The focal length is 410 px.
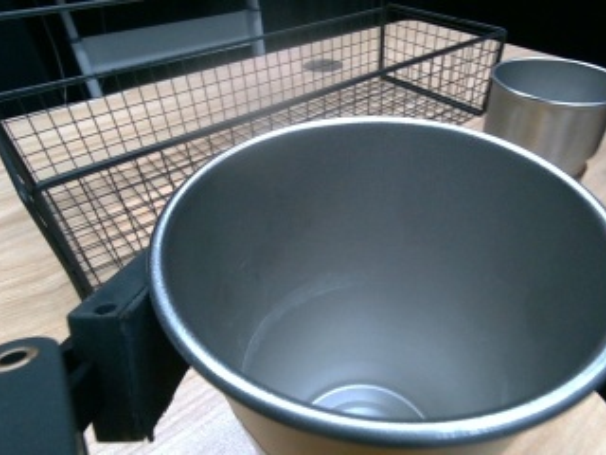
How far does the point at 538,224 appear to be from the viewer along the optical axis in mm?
85

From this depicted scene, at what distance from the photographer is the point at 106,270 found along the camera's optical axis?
0.256 metres

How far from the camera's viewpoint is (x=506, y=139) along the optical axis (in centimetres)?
24.7

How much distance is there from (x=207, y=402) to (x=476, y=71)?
1.565 ft

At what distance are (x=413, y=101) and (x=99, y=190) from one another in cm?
30.3

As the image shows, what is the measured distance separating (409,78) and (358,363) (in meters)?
0.403

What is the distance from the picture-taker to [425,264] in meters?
0.117

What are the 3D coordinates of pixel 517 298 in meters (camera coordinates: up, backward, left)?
(-0.016, -0.091, -0.050)

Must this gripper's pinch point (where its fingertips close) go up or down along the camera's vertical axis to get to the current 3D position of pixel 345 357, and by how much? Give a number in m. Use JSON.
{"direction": "down", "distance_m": 0.037}

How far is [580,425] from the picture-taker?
164 millimetres

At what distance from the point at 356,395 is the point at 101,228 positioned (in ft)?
0.717

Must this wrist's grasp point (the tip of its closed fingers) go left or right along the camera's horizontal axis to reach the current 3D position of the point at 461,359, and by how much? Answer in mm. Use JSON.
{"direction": "right", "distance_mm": 27}

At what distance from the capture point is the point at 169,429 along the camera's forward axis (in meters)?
0.180

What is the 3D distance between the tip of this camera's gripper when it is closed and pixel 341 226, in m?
0.011

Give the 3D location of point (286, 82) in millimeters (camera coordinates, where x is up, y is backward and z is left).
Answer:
(168, -479, 18)

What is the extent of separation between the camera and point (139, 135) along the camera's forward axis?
39.1cm

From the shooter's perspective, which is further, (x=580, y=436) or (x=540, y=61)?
(x=540, y=61)

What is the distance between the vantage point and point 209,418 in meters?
0.183

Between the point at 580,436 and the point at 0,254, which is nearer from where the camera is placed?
the point at 580,436

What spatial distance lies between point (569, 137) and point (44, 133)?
438 millimetres

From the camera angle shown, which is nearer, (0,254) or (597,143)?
(597,143)

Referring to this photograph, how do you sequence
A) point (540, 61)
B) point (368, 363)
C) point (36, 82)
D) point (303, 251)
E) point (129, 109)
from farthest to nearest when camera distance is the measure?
point (36, 82) → point (129, 109) → point (540, 61) → point (368, 363) → point (303, 251)

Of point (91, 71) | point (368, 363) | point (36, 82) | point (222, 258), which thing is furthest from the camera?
point (91, 71)

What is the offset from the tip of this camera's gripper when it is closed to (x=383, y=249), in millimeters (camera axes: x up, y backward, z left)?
(1, -8, -6)

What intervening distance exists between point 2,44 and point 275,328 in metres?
1.612

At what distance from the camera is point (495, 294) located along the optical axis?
0.097m

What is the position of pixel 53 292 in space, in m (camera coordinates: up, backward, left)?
(-0.037, -0.245, 0.142)
